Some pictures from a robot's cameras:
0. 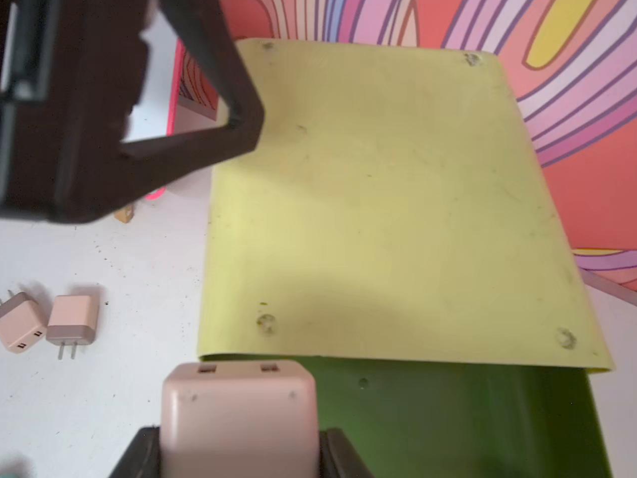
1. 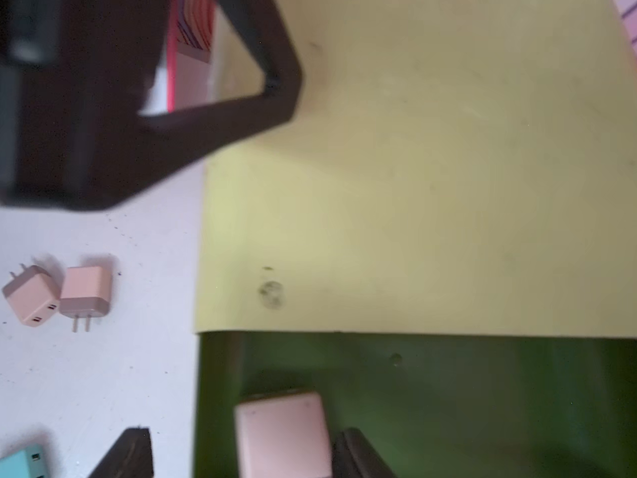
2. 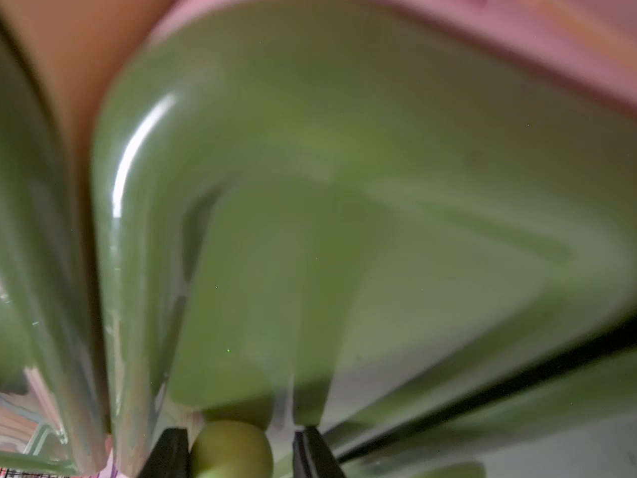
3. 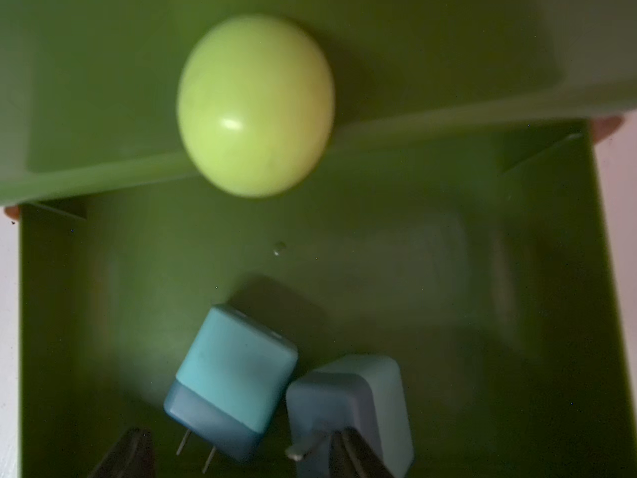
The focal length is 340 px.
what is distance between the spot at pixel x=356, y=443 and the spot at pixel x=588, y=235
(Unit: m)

0.107

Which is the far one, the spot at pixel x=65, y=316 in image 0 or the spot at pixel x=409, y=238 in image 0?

spot at pixel x=65, y=316 in image 0

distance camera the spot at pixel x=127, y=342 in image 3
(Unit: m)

0.152

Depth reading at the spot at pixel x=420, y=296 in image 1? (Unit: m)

0.137

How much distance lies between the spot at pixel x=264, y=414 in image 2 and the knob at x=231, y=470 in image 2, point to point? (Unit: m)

0.015

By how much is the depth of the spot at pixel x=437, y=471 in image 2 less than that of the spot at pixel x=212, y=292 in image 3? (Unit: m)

0.056

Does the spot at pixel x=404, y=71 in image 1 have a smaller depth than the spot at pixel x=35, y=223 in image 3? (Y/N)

N

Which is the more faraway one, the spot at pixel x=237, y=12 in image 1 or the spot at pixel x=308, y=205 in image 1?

spot at pixel x=308, y=205 in image 1

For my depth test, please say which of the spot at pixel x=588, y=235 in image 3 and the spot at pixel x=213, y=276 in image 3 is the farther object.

spot at pixel x=213, y=276 in image 3

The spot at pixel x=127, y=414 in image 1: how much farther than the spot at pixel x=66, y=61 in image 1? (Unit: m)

0.226

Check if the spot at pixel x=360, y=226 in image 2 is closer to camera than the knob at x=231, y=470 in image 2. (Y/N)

Y

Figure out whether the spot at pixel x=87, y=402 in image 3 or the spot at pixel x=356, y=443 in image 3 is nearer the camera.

spot at pixel x=356, y=443 in image 3

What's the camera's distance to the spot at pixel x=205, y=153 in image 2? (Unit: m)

0.042

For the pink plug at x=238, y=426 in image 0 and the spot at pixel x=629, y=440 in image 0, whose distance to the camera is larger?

spot at pixel x=629, y=440 in image 0

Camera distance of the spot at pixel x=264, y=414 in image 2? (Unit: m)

0.089

